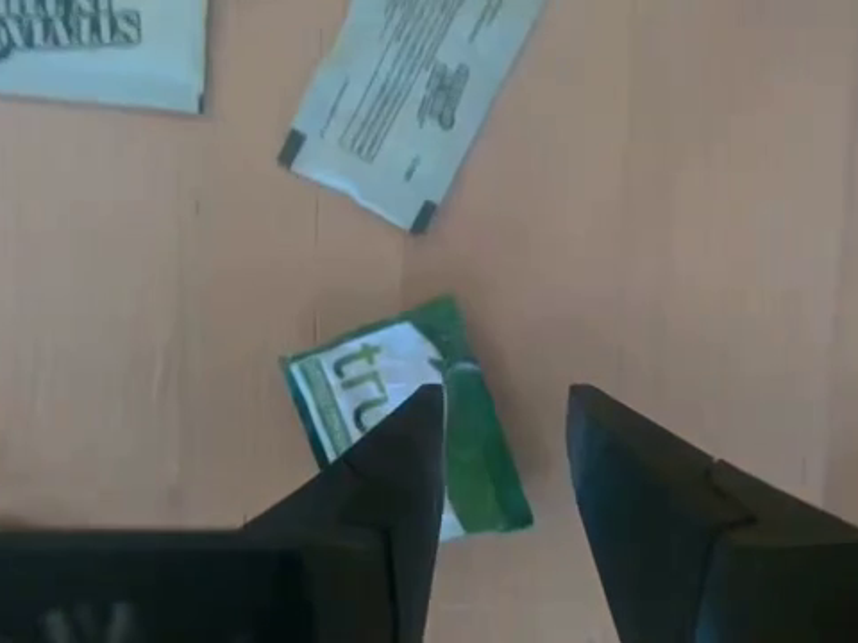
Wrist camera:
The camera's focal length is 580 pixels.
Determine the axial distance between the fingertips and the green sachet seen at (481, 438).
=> Roughly 0.9 centimetres
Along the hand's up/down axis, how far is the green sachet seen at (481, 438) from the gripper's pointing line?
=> Down by 1.0 centimetres
